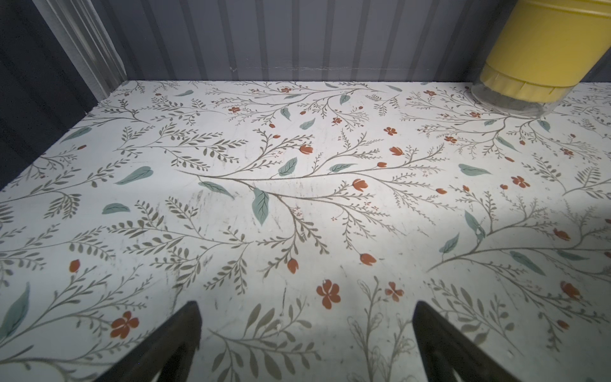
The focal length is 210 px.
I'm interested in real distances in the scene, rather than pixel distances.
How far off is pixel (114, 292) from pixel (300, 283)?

About 4.9 inches.

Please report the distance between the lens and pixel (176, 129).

About 10.3 inches.

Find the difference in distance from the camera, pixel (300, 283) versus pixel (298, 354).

About 1.0 inches.

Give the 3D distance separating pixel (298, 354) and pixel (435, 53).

About 19.2 inches.

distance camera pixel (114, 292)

About 5.6 inches.

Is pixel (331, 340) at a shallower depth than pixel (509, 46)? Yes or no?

Yes.

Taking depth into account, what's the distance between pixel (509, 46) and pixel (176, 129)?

About 17.3 inches.

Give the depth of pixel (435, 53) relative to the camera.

About 15.5 inches.

